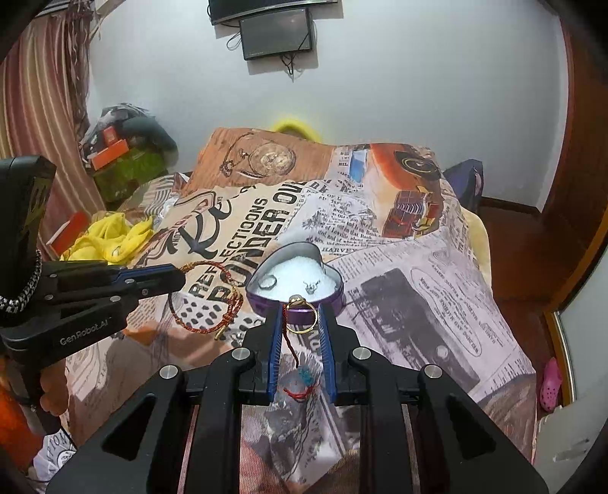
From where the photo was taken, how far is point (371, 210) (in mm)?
391

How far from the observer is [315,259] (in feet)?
0.93

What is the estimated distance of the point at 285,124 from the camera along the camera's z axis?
1.28 metres

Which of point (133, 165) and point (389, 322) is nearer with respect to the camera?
point (389, 322)

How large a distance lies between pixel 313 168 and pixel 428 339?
0.51 metres

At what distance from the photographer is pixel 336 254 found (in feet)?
1.02

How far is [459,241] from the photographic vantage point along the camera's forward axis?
353 millimetres

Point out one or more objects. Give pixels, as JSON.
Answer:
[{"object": "pink shoe", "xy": [551, 383]}, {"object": "dark screen", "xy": [277, 34]}]

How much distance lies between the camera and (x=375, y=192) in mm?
526

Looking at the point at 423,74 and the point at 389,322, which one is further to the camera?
the point at 423,74

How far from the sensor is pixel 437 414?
4.6 centimetres

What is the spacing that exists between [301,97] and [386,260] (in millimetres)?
1272

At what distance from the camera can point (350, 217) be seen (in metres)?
0.37

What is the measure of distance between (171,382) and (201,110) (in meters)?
1.69

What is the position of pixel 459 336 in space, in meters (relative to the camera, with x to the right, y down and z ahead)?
(0.165, 0.086, 0.183)

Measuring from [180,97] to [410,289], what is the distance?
5.750 feet

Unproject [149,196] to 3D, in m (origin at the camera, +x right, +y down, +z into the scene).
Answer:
(-0.724, -0.269, 0.976)
